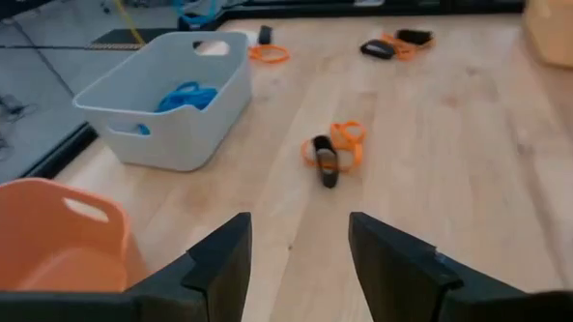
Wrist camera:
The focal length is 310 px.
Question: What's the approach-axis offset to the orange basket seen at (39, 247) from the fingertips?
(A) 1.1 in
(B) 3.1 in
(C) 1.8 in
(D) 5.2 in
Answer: D

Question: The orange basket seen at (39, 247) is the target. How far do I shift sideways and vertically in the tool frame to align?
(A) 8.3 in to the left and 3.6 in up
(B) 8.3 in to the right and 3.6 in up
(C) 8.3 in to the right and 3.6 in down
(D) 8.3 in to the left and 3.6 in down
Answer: D

